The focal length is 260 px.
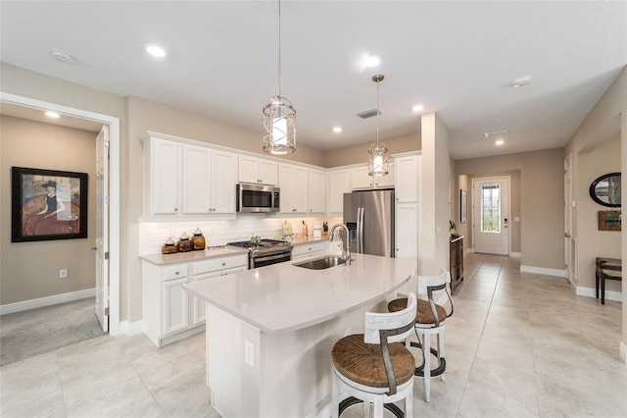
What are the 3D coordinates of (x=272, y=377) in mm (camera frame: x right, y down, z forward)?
(-241, 996, 1554)

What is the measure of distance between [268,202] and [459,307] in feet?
11.1

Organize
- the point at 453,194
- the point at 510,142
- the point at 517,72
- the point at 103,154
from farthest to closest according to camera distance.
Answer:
the point at 453,194 > the point at 510,142 > the point at 103,154 > the point at 517,72

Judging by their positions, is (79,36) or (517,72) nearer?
(79,36)

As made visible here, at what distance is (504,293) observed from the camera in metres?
4.61

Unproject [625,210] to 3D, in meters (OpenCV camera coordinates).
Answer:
(3.04, 0.01, 2.56)

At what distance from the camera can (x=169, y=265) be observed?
2861 mm

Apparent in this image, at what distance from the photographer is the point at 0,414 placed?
192 cm

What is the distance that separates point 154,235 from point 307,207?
2.62 metres

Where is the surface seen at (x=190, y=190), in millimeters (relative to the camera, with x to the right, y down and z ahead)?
(-1605, -237, 3422)

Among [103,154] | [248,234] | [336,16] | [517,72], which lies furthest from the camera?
[248,234]

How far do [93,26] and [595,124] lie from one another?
5.74 metres

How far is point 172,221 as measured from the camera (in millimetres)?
3340

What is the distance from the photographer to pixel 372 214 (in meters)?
4.38

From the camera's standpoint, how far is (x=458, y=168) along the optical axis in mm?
7309

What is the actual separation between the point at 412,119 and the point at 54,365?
203 inches

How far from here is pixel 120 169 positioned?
3162mm

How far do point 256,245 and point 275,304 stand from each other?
241cm

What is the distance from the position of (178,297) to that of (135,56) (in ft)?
8.02

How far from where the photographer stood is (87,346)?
9.32 feet

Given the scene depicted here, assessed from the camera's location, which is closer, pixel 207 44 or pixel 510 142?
pixel 207 44

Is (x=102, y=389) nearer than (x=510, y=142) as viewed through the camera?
Yes

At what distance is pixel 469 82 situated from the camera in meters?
2.89
